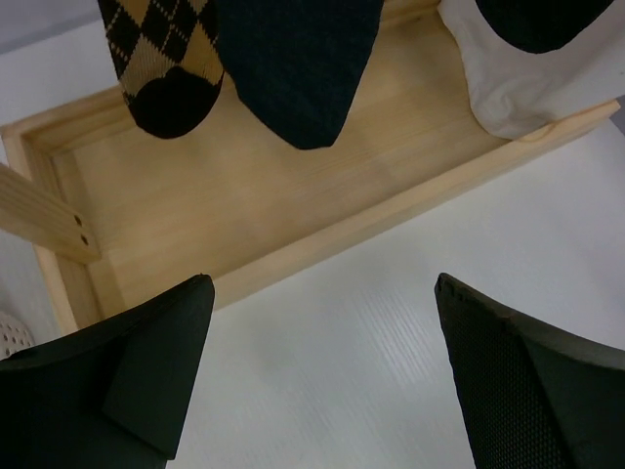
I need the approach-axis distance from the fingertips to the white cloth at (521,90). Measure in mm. Roughly 281 millimetres.
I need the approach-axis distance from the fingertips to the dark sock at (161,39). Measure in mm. Roughly 152 millimetres.
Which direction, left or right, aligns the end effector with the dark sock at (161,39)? Left.
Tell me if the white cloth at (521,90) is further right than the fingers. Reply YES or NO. YES.
